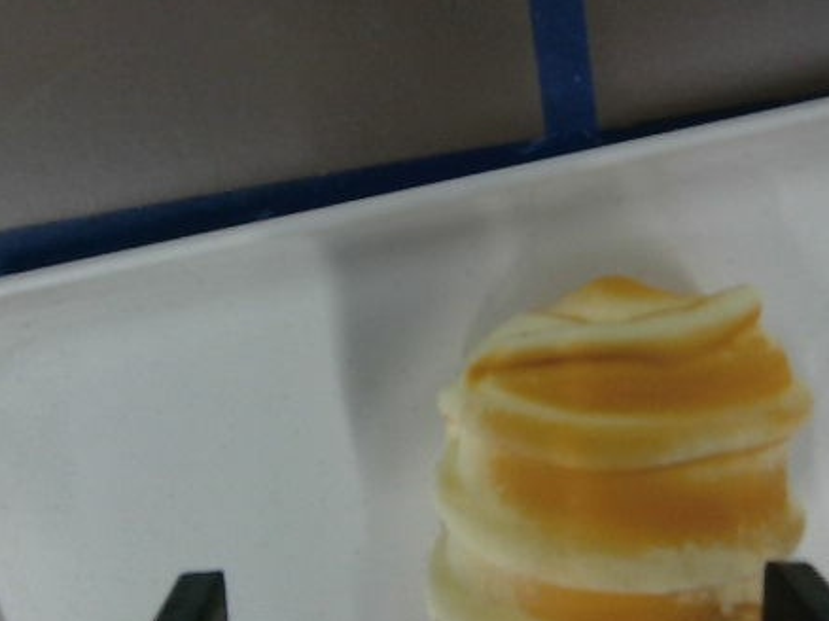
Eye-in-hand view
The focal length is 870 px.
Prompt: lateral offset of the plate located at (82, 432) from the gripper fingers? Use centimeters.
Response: Left 7.9 centimeters.

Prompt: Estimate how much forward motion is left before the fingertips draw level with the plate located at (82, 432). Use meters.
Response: 0.015 meters.

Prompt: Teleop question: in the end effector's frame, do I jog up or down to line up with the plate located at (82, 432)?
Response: Up.

